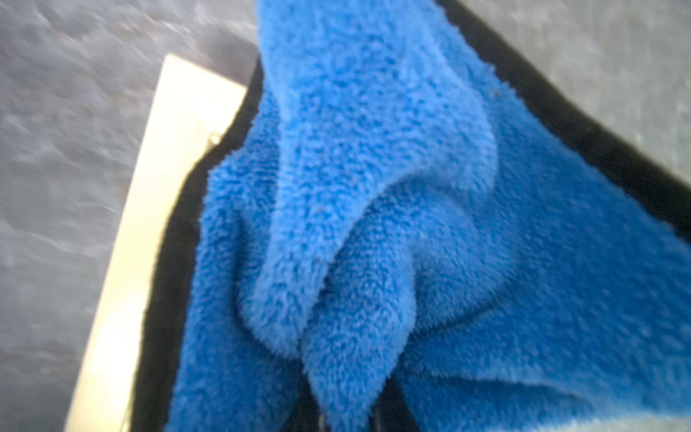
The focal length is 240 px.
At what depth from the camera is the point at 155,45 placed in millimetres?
95

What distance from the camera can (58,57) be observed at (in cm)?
9.3

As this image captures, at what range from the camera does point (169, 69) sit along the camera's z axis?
0.303 ft

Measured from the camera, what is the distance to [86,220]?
4.00 inches

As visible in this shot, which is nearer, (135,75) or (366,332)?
(366,332)

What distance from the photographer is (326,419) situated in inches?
2.22

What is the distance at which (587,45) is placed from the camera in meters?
0.108

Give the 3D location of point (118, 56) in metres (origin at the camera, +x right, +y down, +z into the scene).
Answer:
(-0.089, -0.057, 0.095)

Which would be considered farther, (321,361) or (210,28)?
(210,28)

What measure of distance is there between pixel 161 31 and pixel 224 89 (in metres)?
0.034

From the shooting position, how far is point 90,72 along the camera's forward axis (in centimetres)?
9.5

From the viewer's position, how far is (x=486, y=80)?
3.01 inches

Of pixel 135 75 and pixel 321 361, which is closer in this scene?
pixel 321 361

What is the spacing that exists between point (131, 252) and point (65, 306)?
0.132 feet

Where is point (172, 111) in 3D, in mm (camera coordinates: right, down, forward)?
(-67, -37, 94)

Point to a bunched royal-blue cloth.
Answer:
(373, 188)

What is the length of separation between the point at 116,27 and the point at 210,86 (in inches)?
1.67
